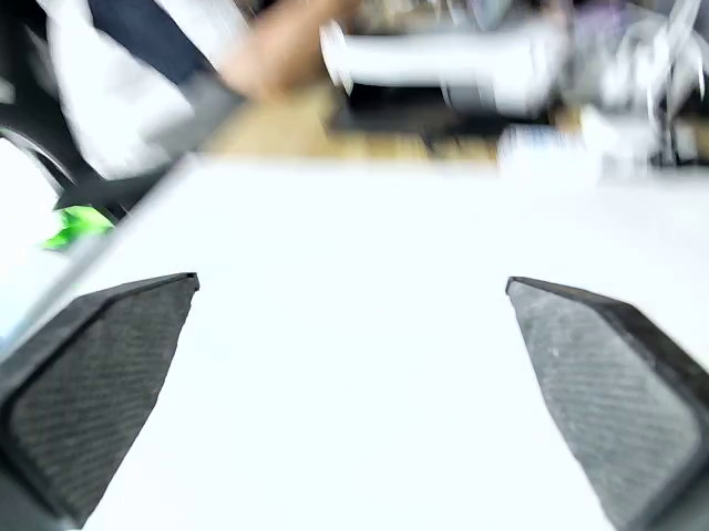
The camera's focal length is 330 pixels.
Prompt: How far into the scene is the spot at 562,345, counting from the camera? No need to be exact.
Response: 7 cm or so.

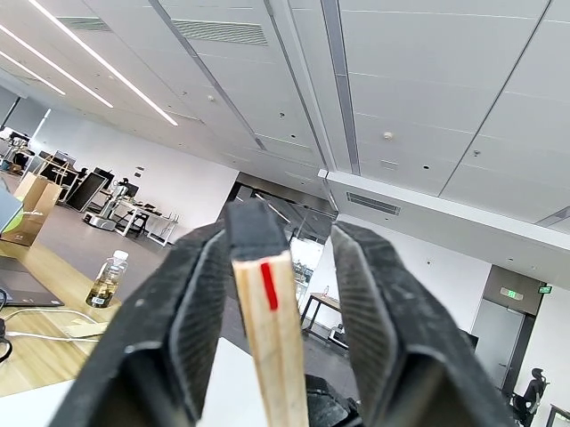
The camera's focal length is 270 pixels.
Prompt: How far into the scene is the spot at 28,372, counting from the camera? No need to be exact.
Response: 48 cm or so.

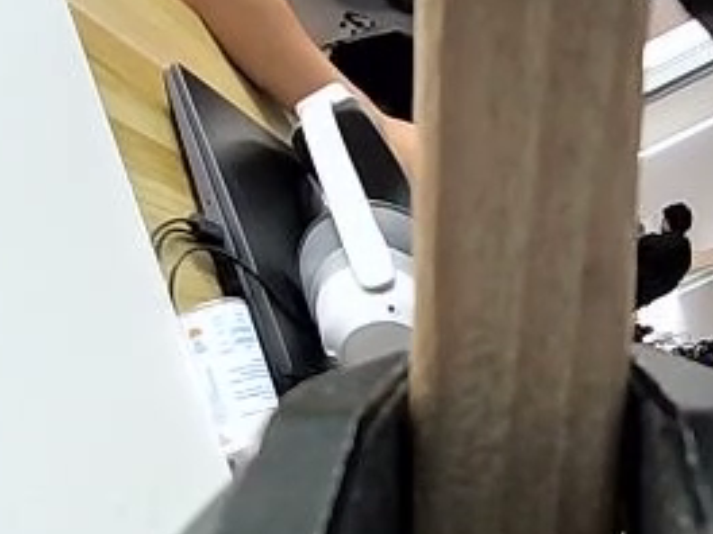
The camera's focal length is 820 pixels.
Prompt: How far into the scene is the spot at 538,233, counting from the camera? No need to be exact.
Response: 8 cm or so.

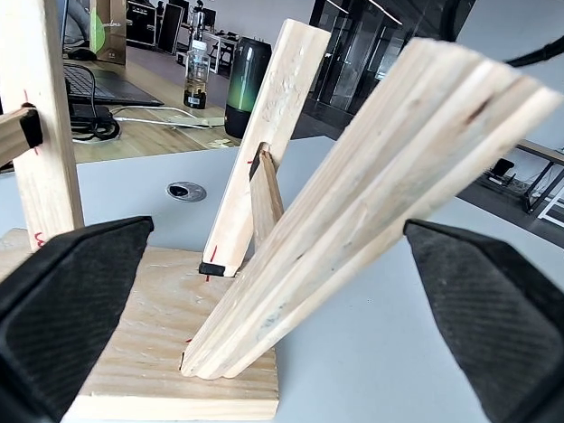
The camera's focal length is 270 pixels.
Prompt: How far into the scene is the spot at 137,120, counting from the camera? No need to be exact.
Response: 67 cm or so.

